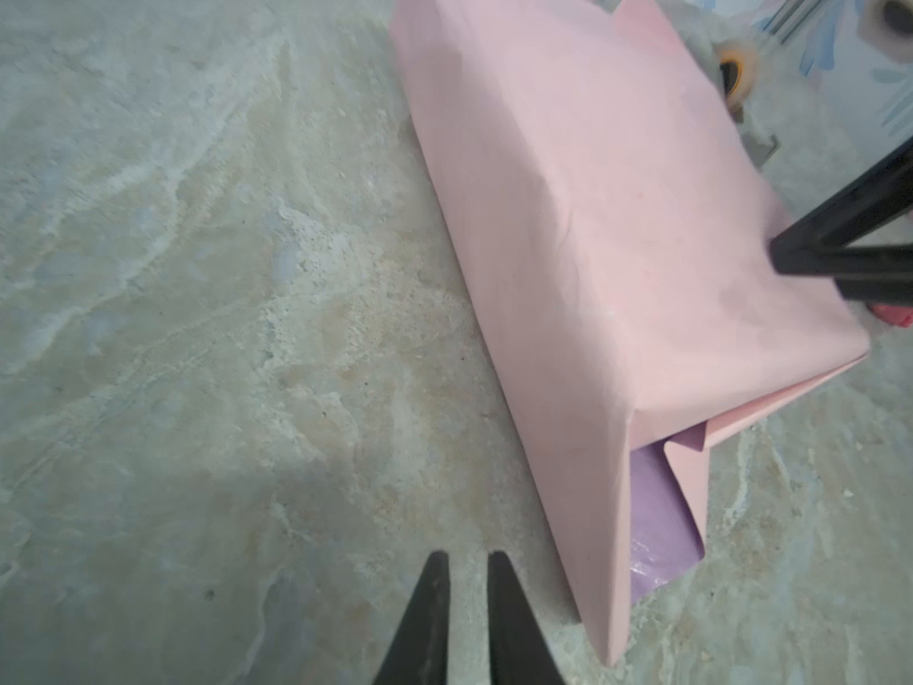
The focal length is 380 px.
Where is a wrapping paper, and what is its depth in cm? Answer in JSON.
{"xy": [611, 210], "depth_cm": 12.1}
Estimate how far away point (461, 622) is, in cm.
13.8
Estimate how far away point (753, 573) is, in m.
0.19
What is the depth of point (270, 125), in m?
0.19
